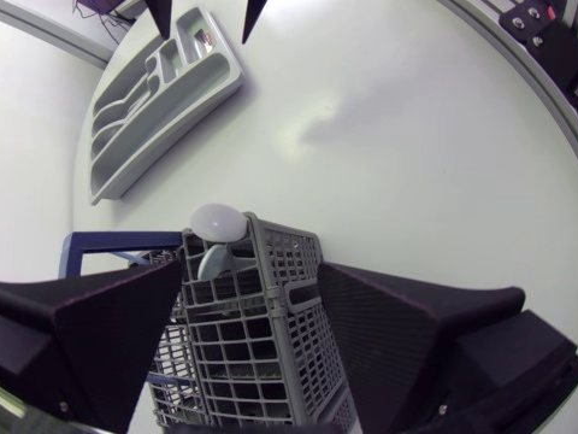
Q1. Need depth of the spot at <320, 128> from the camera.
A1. 28.6 cm

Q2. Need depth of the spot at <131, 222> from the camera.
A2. 41.9 cm

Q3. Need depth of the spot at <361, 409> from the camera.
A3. 7.0 cm

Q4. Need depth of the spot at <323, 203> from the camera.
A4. 27.5 cm

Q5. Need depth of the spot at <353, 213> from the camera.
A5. 26.0 cm

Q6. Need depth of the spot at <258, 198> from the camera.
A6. 30.9 cm

